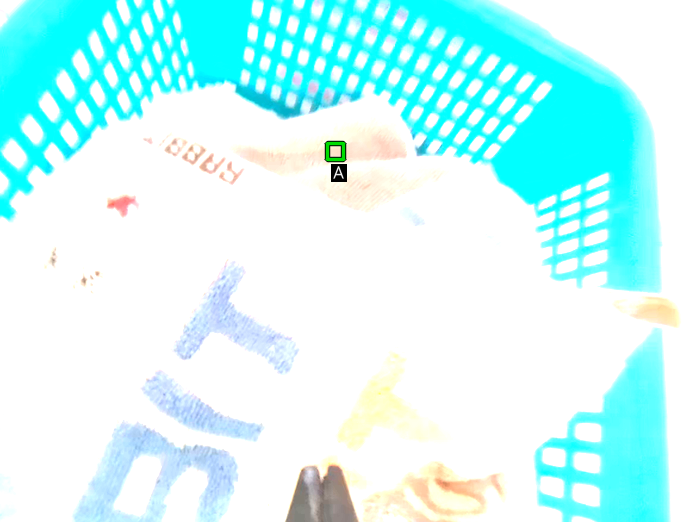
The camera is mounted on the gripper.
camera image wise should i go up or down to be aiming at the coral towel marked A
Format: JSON {"result": "up"}
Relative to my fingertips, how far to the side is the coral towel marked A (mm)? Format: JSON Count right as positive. {"right_mm": 10}
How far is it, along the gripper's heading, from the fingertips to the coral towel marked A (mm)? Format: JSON {"result_mm": 130}
